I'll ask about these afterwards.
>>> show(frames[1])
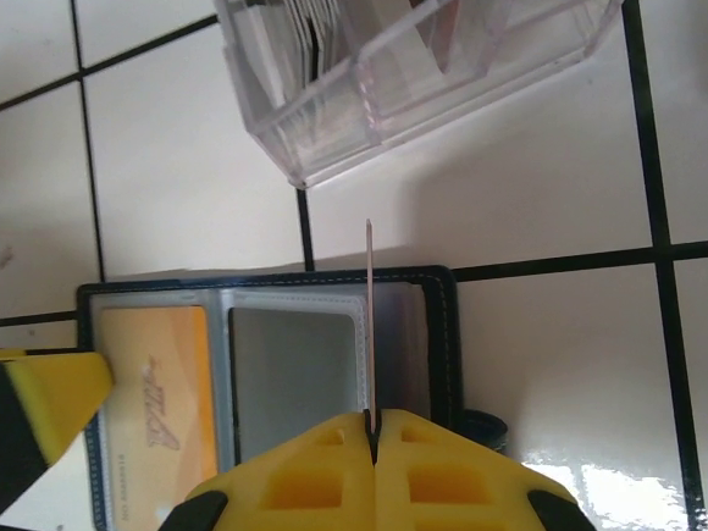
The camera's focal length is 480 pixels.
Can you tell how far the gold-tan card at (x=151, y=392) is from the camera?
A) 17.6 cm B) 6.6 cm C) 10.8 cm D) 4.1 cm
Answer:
A)
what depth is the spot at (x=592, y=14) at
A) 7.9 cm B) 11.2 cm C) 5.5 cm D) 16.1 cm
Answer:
B)
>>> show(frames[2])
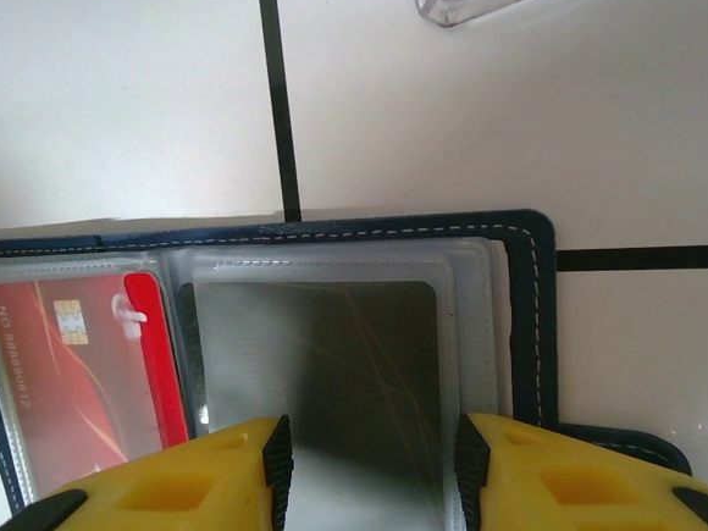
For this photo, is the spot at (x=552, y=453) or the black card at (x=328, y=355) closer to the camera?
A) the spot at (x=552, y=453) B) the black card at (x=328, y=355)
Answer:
A)
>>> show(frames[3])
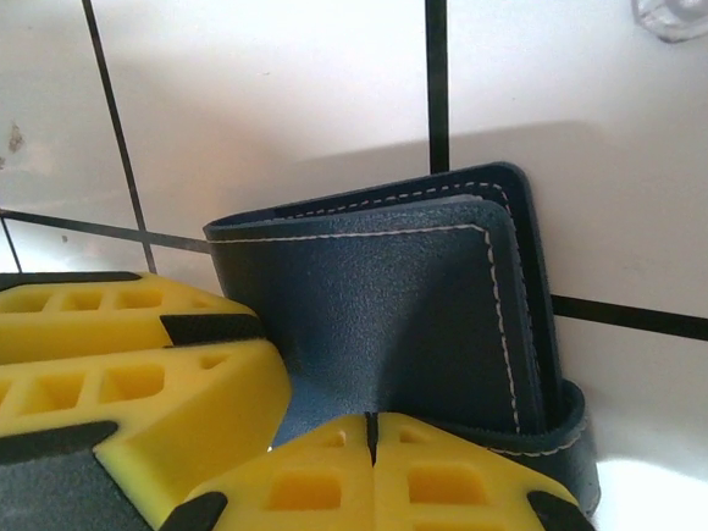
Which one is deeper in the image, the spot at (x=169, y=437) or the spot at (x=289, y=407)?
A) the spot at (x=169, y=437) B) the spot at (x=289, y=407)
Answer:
B)
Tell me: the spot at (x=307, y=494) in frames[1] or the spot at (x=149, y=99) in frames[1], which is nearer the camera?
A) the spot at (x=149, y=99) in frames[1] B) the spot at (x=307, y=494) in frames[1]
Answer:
B)
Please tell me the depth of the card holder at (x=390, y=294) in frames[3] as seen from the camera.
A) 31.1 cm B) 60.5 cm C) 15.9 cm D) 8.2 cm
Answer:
D)
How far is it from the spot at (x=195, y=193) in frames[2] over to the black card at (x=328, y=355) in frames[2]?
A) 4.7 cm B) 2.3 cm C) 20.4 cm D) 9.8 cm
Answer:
A)
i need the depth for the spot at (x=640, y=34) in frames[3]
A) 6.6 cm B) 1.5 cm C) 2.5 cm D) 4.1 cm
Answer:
A)
